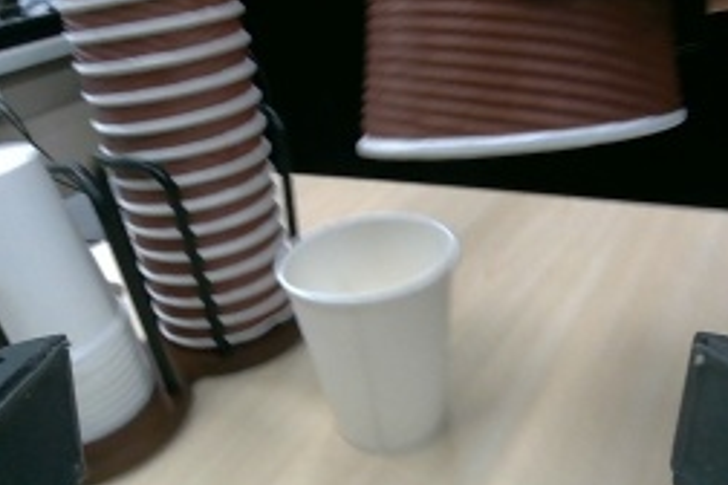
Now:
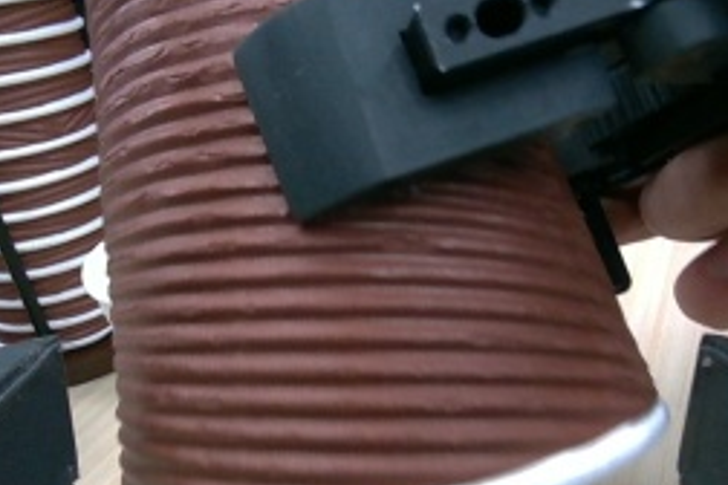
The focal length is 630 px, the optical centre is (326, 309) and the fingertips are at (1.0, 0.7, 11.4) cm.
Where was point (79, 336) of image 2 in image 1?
[242, 328]
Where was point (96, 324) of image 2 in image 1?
[258, 318]
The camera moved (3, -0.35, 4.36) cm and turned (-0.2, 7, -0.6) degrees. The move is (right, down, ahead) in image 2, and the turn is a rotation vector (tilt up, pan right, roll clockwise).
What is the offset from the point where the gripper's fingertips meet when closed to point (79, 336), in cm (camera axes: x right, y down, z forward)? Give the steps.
Same point in image 1: (242, 328)
Lens distortion: small
Corrected for the turn = (242, 328) rotated by (0.2, -7, 0.6) degrees = (162, 325)
Shift in x = 162 - 79 = 83 px
Pixels from centre = 162 - 326 = -164 px
Depth = (focal length · move right - pixels from centre · move ahead) / shift = (630 · 3 - (-164) · 4.36) / 83 = (1890 - (-715.04)) / 83 = 2605.04 / 83 = 31.4 cm
Right of the camera = (x - centre x) · depth / focal length = (79 - 326) · 31.4 / 630 = -12.3 cm
Down from the camera = (y - centre y) · depth / focal length = (336 - 309) · 31.4 / 630 = 1.3 cm
Offset = (right, down, depth) - fingertips = (-12.3, 1.3, 31.4) - (1.0, 0.7, 11.4) = (-13.3, 0.6, 20.0) cm
Between the fingers? no
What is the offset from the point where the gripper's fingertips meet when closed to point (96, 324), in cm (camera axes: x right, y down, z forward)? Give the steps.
Same point in image 1: (258, 318)
Lens distortion: small
Corrected for the turn = (258, 318) rotated by (0.2, -7, 0.6) degrees = (179, 315)
Shift in x = 179 - 96 = 83 px
Pixels from centre = 179 - 326 = -147 px
Depth = (focal length · move right - pixels from centre · move ahead) / shift = (630 · 3 - (-147) · 4.36) / 83 = (1890 - (-640.92)) / 83 = 2530.92 / 83 = 30.5 cm
Right of the camera = (x - centre x) · depth / focal length = (96 - 326) · 30.5 / 630 = -11.1 cm
Down from the camera = (y - centre y) · depth / focal length = (324 - 309) · 30.5 / 630 = 0.7 cm
Offset = (right, down, depth) - fingertips = (-11.1, 0.7, 30.5) - (1.0, 0.7, 11.4) = (-12.1, 0.0, 19.1) cm
Between the fingers? no
